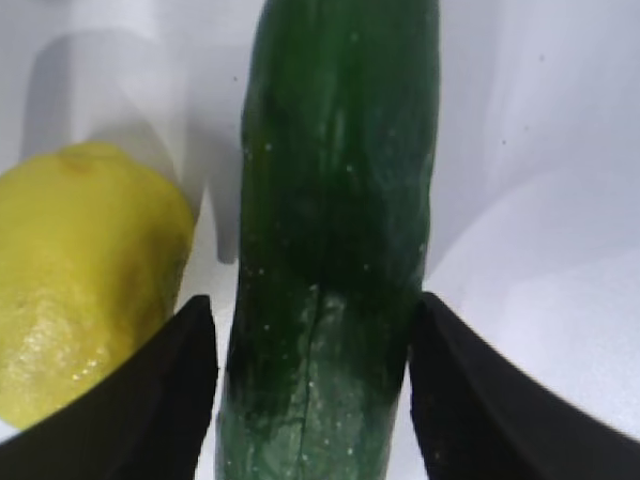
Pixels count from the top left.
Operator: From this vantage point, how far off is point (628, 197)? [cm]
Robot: It's 13.0 centimeters away.
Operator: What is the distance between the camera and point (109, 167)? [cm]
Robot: I'd estimate 11.4 centimeters.
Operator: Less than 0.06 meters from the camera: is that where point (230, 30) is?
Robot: no
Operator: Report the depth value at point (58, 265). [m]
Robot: I'd say 0.104 meters.
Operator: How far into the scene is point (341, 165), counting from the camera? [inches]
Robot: It's about 3.5 inches away.
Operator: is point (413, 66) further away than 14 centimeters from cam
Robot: no
